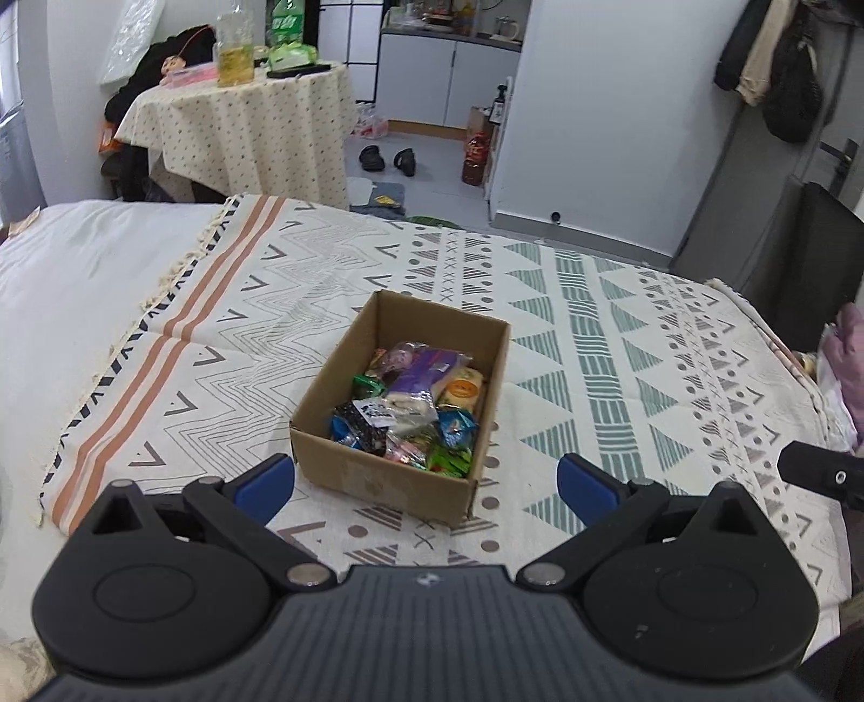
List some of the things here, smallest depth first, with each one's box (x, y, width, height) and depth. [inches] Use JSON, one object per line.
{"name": "black snack package", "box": [334, 398, 62, 58], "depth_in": 13.9}
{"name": "purple snack package", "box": [385, 348, 85, 76], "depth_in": 14.1}
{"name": "blue candy wrapper", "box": [438, 410, 40, 40], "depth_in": 14.4}
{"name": "green snack package", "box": [427, 444, 45, 34], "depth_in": 14.5}
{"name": "blue candy wrapper", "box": [331, 415, 31, 35], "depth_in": 14.8}
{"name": "yellow snack package", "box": [437, 367, 47, 46], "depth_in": 16.5}
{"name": "green snack package", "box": [352, 374, 35, 26], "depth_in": 16.7}
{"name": "cardboard box", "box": [291, 291, 219, 235], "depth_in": 17.9}
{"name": "green snack package", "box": [268, 42, 50, 29], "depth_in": 26.0}
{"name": "brown plastic bottle", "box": [462, 132, 27, 54], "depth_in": 72.3}
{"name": "black shoe", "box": [394, 148, 22, 29], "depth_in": 74.3}
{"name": "black shoe", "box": [359, 145, 27, 27], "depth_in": 74.9}

